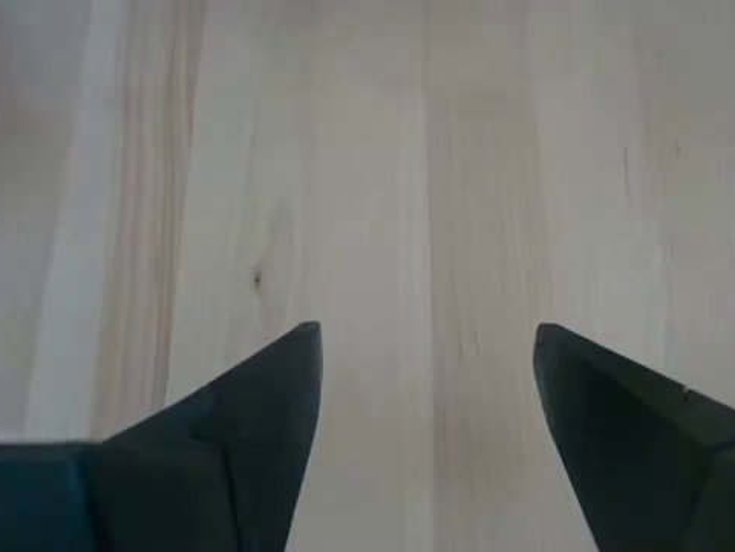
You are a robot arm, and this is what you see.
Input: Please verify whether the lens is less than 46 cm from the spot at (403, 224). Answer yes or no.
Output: yes
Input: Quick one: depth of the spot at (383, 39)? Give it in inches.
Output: The spot at (383, 39) sits about 8.5 in away.
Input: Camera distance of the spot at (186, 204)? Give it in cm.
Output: I'd estimate 19.3 cm.
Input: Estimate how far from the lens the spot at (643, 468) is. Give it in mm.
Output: About 68 mm.
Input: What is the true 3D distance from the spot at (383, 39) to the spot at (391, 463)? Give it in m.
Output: The distance is about 0.173 m.
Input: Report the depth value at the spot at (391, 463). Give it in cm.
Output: Close to 17.2 cm.
